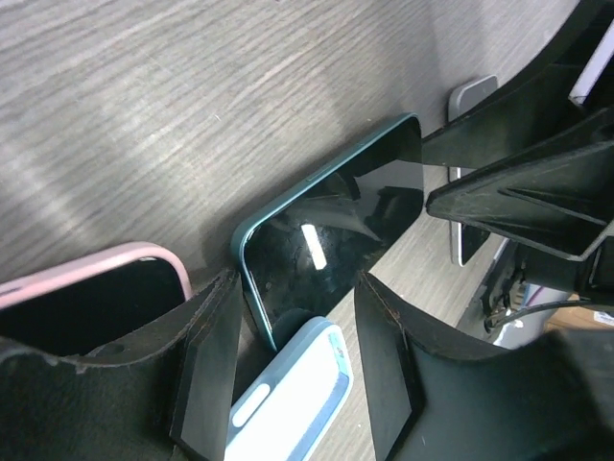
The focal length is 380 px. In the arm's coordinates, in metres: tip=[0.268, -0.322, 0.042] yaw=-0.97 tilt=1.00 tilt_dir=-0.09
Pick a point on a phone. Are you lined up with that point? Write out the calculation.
Phone: at (301, 250)
Where the gripper would land if lowered vertically: (275, 271)
Gap right in the image ≈ 0.017 m
Gap up in the image ≈ 0.007 m
Image right, in the arm's axes = (cos(yaw), sin(yaw)) = (cos(-0.97), sin(-0.97)) = (0.565, -0.825)
Image up, in the arm's axes = (-sin(yaw), cos(yaw)) = (0.825, 0.565)
Move = gap right * image right + gap up * image up = 0.017 * (0.565, -0.825) + 0.007 * (0.825, 0.565) = (0.015, -0.010) m
Target = tip + move = (0.268, -0.322) + (0.015, -0.010) = (0.283, -0.332) m
Distance to move = sqrt(0.015^2 + (-0.010)^2) = 0.018 m
Lined up (within 0.02 m)? 0.018 < 0.02, so yes
